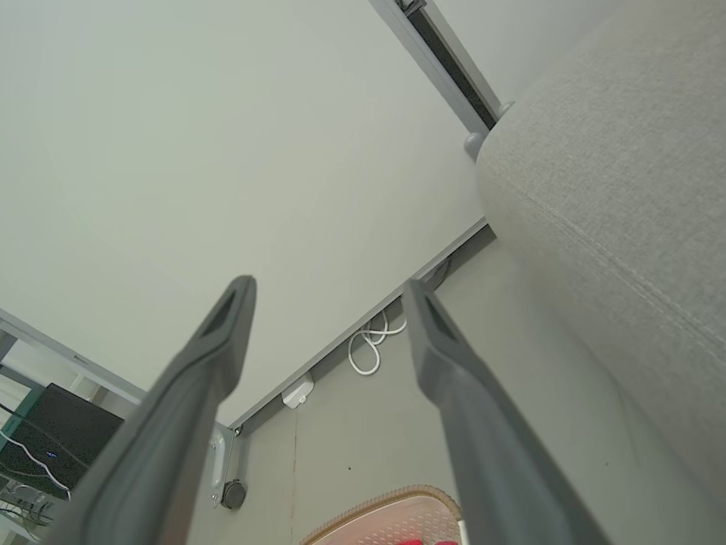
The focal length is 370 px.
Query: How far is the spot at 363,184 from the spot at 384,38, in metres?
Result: about 0.247 metres
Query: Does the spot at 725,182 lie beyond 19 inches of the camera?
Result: no
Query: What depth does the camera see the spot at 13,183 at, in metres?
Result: about 0.607 metres
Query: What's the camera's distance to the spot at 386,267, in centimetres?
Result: about 82.4 centimetres
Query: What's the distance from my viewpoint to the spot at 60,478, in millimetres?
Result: about 1506 millimetres
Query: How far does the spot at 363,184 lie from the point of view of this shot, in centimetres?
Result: about 72.2 centimetres
